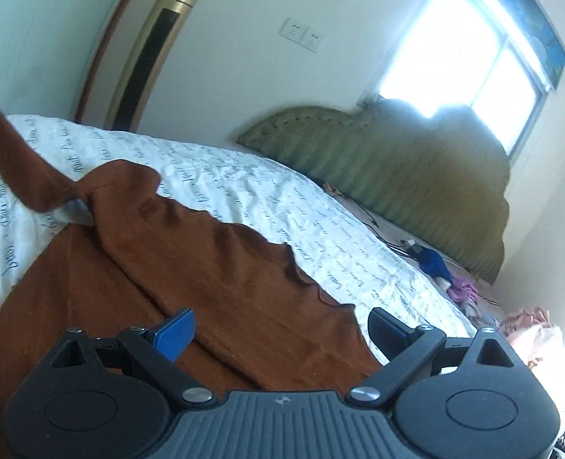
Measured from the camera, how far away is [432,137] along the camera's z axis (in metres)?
1.200

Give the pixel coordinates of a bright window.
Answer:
(458, 64)

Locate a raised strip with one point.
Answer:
[22,167]

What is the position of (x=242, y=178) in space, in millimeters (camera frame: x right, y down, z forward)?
(-89, -114, 627)

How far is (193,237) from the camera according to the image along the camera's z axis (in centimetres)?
37.7

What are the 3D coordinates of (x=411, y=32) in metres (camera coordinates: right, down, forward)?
(0.589, -0.919, 0.992)

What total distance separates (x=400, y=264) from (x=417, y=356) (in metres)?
0.670

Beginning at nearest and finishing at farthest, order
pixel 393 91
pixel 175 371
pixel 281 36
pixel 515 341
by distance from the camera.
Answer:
pixel 175 371 → pixel 515 341 → pixel 281 36 → pixel 393 91

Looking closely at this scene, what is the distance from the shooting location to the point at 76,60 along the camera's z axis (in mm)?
725

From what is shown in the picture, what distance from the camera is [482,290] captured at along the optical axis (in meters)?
1.522

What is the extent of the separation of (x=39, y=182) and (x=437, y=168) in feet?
4.980

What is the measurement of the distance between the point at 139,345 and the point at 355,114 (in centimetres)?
127.2

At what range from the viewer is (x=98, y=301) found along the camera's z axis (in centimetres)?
21.4

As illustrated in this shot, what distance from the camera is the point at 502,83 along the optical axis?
1.135 metres

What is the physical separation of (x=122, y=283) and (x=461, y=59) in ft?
5.458

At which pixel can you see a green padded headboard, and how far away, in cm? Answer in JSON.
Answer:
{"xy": [401, 170], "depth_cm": 126.9}

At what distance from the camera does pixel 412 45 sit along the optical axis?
3.418 feet

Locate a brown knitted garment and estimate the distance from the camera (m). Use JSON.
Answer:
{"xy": [217, 278], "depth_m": 0.341}

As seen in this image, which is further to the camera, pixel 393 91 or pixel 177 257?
pixel 393 91

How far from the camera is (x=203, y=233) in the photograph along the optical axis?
39.6 cm

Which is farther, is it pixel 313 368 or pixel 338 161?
pixel 338 161
